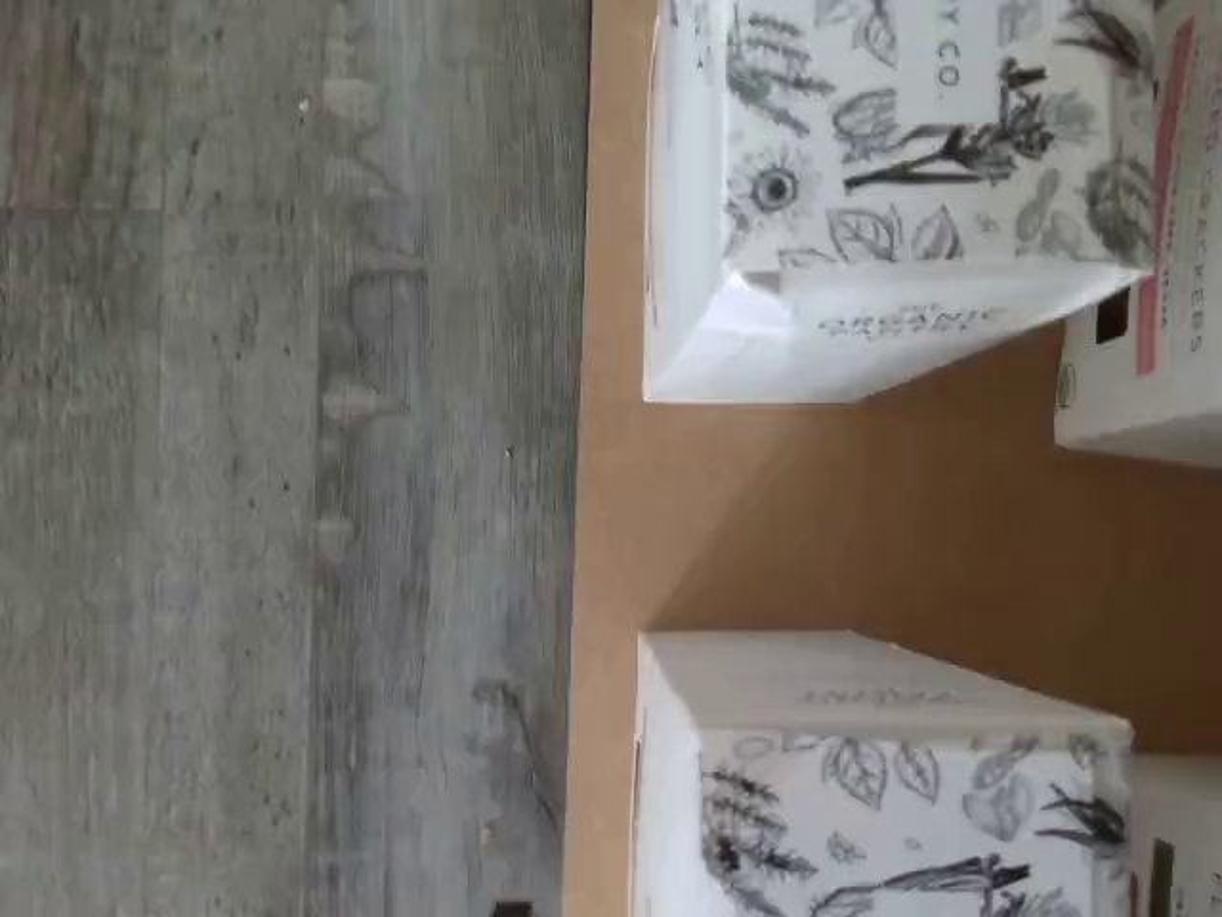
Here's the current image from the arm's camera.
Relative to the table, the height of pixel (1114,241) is 7.3 in.
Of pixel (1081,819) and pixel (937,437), pixel (937,437) is lower.
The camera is 13.7 in above the table.
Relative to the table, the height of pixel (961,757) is 7.4 in.
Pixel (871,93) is 7.3 in above the table.
